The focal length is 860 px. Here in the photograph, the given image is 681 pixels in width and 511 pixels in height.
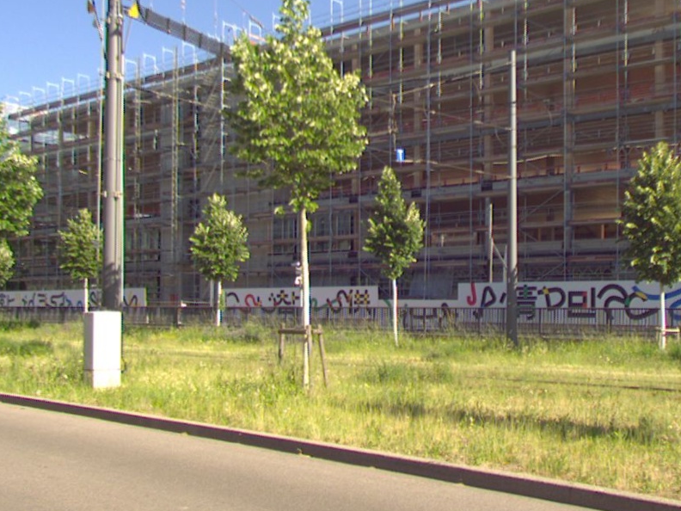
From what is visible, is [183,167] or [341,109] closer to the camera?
[341,109]

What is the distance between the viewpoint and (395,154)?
76.6ft

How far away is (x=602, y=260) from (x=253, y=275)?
95.8ft

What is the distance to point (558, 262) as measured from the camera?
156ft

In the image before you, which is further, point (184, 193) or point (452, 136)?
point (184, 193)

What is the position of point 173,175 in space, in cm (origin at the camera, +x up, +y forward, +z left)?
(598, 6710, 1281)

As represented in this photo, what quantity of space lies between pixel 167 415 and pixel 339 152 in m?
4.52

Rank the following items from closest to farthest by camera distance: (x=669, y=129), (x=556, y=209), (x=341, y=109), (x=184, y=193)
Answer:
(x=341, y=109) → (x=669, y=129) → (x=556, y=209) → (x=184, y=193)

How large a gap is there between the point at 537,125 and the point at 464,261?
30.1 ft

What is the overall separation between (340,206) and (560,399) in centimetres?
4547

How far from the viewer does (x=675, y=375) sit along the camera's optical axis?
1847 centimetres

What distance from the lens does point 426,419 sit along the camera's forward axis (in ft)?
32.0

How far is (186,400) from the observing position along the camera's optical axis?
12040 millimetres

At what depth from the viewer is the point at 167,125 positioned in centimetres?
7050

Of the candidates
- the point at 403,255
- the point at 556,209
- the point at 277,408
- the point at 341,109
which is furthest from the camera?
the point at 556,209

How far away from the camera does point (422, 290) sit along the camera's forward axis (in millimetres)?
52700

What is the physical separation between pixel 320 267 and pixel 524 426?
172 feet

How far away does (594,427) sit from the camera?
9416 millimetres

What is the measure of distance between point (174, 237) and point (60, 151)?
16.6 m

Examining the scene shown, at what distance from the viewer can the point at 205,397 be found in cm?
1199

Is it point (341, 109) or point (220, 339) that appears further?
point (220, 339)

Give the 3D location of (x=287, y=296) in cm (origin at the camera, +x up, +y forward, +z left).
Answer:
(-274, 5842, 351)

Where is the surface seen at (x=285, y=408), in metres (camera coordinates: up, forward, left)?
(-1.86, 10.76, 0.68)
